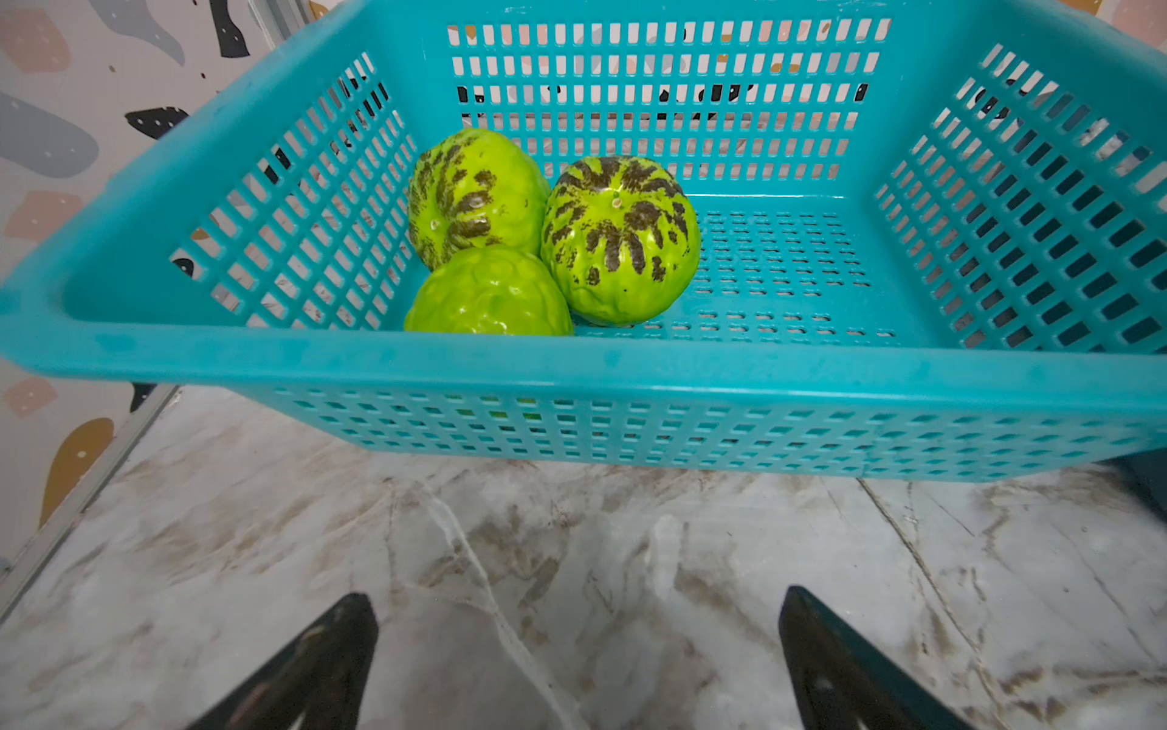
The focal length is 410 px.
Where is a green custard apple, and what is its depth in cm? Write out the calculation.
Pixel: (622, 234)
Edge pixels: (543, 232), (699, 248)
Size in the image = √((699 − 543)² + (248 − 232)²) = 157 px
Actual size ≈ 6.9 cm
Depth = focal length × actual size / size in the image = 410 × 6.9 / 157 = 18.0 cm
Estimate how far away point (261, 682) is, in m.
0.067
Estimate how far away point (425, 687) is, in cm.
13.3
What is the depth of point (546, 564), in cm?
15.3
